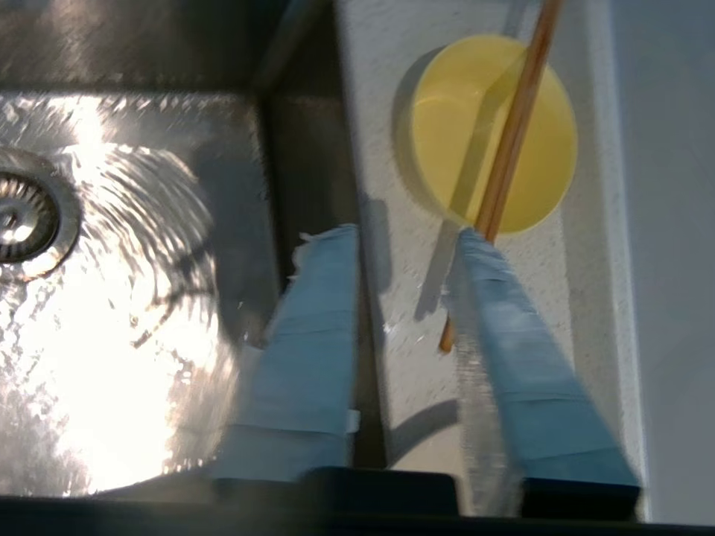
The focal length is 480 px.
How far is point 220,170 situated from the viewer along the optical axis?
0.500 metres

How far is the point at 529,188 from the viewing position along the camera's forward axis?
31.8 centimetres

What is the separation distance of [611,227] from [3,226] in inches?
20.30

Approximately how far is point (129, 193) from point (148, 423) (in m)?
0.229

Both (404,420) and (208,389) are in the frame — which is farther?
(208,389)

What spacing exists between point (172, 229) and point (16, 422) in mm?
226

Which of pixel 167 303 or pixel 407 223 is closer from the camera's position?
pixel 407 223

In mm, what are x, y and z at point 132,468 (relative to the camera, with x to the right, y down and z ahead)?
(-220, 196, 463)

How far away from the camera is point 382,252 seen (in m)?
0.325

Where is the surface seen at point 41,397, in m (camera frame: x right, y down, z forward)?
(-0.296, 0.122, 0.442)

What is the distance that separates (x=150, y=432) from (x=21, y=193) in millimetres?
258

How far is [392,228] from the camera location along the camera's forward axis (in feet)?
1.076

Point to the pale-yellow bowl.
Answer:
[467, 126]

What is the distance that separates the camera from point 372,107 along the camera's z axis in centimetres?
32.0

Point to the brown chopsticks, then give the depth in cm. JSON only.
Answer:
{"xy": [514, 145], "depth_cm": 29.4}

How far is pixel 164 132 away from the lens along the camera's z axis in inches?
19.00

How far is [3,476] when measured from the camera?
43.1cm

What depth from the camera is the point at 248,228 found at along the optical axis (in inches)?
20.04
